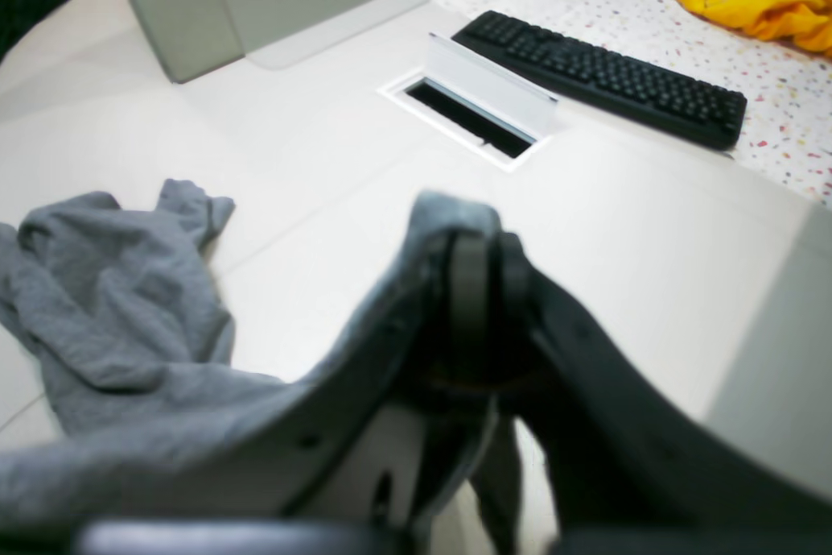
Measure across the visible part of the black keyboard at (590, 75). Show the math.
Actual size: about 42.3 cm
Edges: (459, 32), (741, 125)
Size in pixels = sqrt((741 - 459)^2 + (125 - 32)^2) = 297 px
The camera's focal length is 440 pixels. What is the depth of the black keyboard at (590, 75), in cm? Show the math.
Depth = focal length * actual size / size in pixels = 440 * 42.3 / 297 = 62.7 cm
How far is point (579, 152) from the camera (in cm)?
56.1
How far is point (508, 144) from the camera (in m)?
0.557
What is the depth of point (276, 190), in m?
0.485
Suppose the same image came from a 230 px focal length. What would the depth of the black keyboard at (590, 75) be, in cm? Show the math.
Depth = focal length * actual size / size in pixels = 230 * 42.3 / 297 = 32.8 cm
